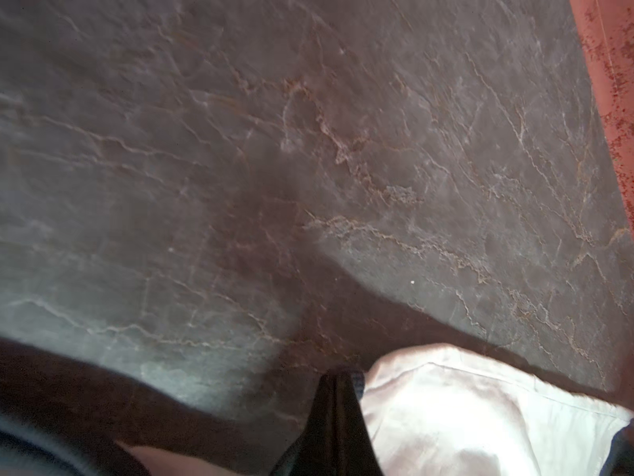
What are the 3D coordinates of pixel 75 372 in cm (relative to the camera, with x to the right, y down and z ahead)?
(-8.0, 4.2, 9.5)

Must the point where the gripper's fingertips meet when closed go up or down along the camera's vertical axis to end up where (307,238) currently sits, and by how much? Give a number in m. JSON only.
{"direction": "up", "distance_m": 0.050}

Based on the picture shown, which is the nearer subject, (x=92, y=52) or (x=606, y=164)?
(x=92, y=52)

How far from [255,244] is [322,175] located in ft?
0.13

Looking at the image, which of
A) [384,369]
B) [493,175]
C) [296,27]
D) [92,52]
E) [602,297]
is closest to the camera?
[92,52]

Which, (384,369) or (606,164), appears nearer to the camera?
(384,369)

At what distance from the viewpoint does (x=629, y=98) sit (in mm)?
211

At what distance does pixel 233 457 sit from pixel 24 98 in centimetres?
14.1

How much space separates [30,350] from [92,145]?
0.06 meters

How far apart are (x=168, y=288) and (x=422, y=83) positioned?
0.15 meters

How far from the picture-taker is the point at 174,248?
0.10 metres

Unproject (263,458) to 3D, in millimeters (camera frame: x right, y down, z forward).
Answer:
(-24, 95, 126)

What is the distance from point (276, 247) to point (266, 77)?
0.06 metres

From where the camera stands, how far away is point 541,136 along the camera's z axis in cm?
18.0

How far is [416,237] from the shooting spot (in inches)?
5.74

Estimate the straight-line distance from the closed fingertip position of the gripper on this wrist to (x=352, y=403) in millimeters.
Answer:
18

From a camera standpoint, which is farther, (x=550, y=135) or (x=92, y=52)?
(x=550, y=135)

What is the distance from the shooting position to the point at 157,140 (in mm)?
95

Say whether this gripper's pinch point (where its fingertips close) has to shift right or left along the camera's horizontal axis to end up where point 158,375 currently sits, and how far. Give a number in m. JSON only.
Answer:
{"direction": "left", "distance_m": 0.065}

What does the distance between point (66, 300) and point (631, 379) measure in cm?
55.7

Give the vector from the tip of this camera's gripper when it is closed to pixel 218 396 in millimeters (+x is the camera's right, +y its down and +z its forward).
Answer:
(-46, 11, 20)

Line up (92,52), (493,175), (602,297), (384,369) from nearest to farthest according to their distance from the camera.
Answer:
(92,52) < (384,369) < (493,175) < (602,297)

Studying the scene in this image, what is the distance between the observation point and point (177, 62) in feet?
0.31

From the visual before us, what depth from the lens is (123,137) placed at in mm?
92

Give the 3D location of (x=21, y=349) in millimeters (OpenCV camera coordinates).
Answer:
(-90, 32, 89)

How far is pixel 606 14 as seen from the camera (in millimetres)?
186

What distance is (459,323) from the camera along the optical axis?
16.9 centimetres
